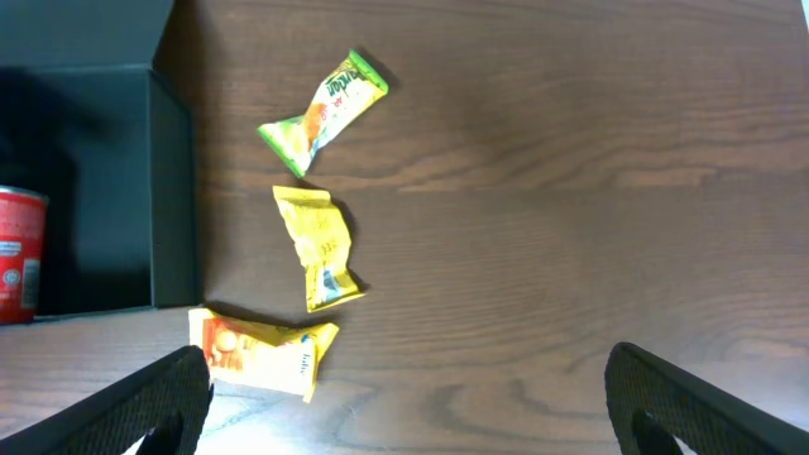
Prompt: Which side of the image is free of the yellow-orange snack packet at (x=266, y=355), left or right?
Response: right

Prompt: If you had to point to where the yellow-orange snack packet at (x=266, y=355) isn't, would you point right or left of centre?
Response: right

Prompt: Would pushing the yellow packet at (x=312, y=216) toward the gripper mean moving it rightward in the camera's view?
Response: yes

